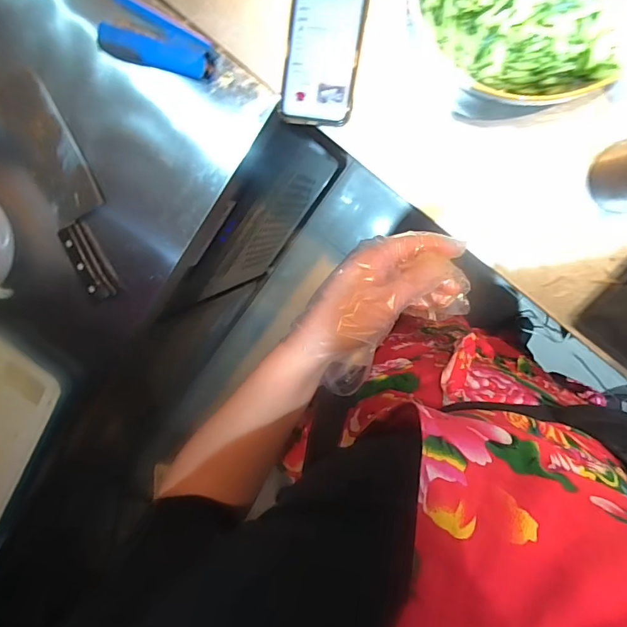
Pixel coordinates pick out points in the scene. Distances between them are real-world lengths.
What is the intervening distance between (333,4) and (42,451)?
0.68 metres

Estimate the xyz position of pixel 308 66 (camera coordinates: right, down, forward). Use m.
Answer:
(-0.005, -0.254, 0.451)

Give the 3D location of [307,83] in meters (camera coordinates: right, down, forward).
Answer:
(-0.007, -0.238, 0.454)

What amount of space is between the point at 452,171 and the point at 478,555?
41.6cm

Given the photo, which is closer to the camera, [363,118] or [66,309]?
[363,118]

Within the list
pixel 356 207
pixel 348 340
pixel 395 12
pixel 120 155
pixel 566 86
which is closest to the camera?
pixel 348 340

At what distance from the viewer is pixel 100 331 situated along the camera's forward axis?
1.815ft

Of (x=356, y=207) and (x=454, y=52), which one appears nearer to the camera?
(x=454, y=52)

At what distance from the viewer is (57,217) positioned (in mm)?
530

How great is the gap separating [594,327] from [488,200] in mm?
174

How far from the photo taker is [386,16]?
44.3 centimetres

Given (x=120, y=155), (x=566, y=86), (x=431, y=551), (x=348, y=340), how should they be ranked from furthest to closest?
1. (x=120, y=155)
2. (x=566, y=86)
3. (x=348, y=340)
4. (x=431, y=551)

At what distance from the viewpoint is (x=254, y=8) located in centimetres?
44.9

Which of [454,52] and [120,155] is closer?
[454,52]

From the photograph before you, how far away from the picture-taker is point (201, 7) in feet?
1.52

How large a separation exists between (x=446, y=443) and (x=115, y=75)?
20.01 inches

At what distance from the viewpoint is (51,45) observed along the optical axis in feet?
1.65

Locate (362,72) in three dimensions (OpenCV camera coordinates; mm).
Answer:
(51, -250, 456)

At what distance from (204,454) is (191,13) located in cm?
45.1

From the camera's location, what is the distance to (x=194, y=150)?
489 mm

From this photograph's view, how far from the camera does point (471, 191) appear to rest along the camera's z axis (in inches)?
19.31

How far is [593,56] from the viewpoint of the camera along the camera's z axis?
35.0cm

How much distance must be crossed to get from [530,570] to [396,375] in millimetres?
278
